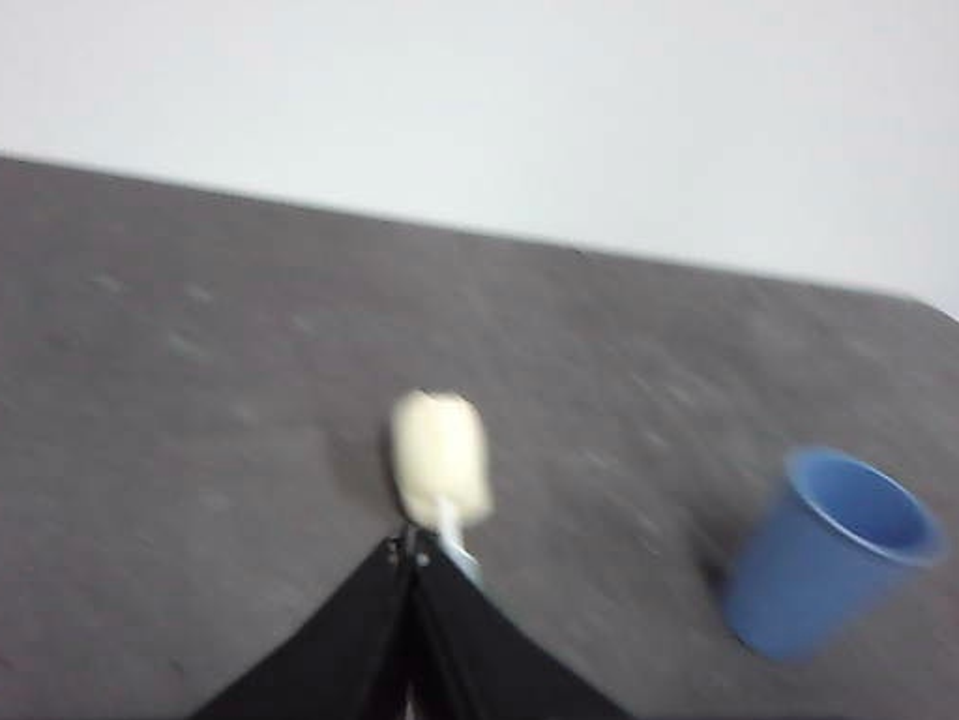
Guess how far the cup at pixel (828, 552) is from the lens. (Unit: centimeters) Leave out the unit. 43.4
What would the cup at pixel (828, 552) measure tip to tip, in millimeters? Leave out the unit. 122
